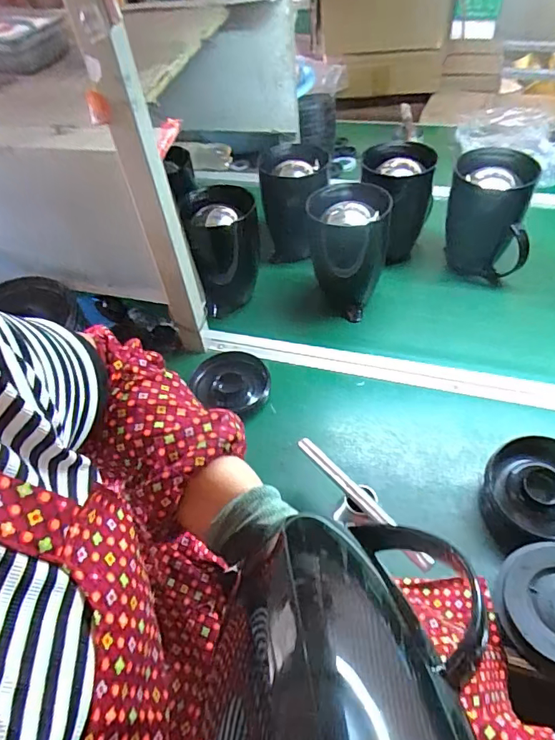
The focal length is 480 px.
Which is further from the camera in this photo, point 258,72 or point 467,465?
point 258,72

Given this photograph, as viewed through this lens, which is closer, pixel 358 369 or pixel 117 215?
pixel 117 215

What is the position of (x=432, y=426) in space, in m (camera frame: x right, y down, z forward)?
(0.219, 0.080, 0.674)

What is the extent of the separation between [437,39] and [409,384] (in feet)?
4.576

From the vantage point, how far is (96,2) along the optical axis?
0.442 meters

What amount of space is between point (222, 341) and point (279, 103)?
1.901ft

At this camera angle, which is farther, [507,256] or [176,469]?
[507,256]

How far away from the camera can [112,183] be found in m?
0.629

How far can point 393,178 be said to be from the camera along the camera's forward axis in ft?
2.620

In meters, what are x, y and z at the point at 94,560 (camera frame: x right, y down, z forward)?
(-0.109, 0.113, 0.283)

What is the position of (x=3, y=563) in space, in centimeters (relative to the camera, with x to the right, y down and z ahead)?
(-13.9, 9.8, 24.1)

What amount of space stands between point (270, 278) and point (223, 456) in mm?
597

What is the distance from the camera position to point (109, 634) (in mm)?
269

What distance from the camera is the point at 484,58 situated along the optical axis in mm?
1743

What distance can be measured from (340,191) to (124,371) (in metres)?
0.533

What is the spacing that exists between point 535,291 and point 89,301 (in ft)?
2.581

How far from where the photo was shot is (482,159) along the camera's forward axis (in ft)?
2.587

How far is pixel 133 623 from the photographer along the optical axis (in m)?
0.290

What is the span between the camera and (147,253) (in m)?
0.711

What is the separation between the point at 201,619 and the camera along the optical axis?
1.391 feet

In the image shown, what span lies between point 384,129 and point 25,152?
0.968 meters

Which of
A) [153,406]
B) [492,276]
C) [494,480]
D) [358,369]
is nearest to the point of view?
[153,406]

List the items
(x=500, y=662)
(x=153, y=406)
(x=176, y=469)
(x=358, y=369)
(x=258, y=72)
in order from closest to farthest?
1. (x=176, y=469)
2. (x=153, y=406)
3. (x=500, y=662)
4. (x=358, y=369)
5. (x=258, y=72)
